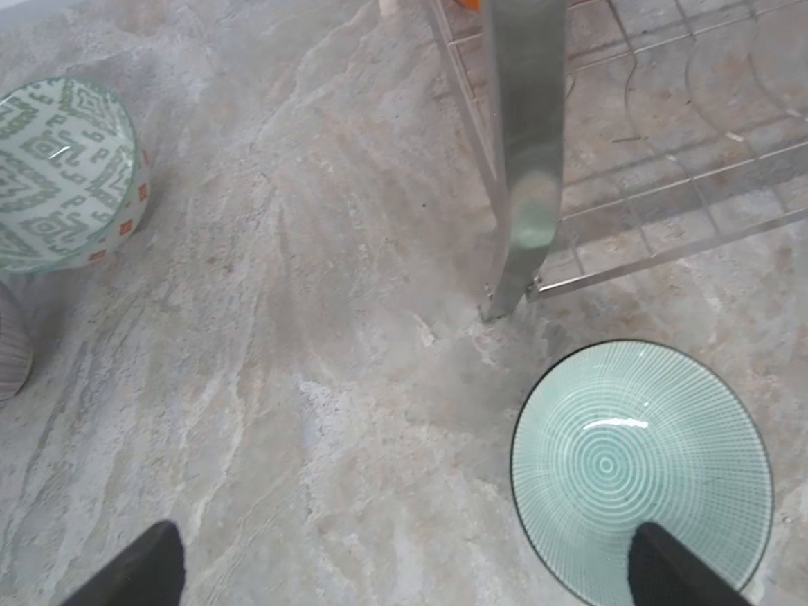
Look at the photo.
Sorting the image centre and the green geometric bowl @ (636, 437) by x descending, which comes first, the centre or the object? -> the object
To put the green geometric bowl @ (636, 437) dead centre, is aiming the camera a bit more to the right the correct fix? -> yes
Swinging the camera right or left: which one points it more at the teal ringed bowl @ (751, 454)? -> right
